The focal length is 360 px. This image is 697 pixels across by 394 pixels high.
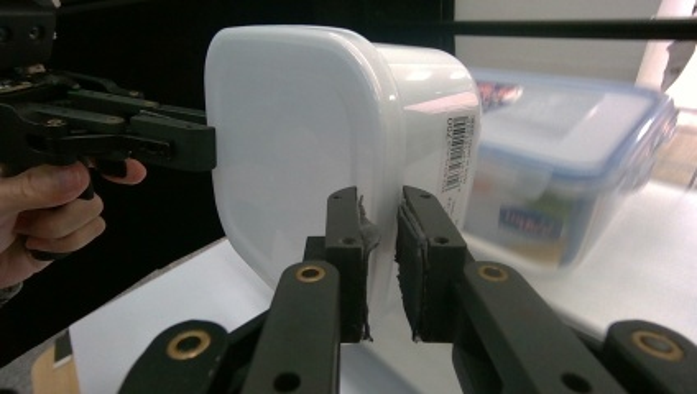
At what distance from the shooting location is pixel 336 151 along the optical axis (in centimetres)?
12.8

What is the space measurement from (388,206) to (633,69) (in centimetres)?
158.0

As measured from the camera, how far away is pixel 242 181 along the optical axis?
19.2 cm

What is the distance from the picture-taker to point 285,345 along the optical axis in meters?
0.051

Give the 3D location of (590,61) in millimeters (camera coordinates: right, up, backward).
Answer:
(914, 509, -1333)

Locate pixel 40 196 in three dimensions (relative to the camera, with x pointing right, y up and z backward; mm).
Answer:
(-153, 0, -177)

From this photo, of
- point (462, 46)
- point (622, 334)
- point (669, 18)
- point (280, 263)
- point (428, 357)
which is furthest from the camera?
point (462, 46)

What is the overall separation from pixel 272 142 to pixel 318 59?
0.058m

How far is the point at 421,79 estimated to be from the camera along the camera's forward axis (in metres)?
0.125

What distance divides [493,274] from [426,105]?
0.070m

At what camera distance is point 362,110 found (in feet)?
0.346

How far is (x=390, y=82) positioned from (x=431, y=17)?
1513 millimetres

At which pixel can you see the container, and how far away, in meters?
(313,130), 0.137 meters

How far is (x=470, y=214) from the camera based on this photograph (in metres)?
0.203

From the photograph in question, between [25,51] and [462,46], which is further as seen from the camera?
[462,46]

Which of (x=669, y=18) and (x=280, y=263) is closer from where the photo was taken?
(x=280, y=263)

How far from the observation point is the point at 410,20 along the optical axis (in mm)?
1243

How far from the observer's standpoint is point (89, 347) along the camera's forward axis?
445 mm
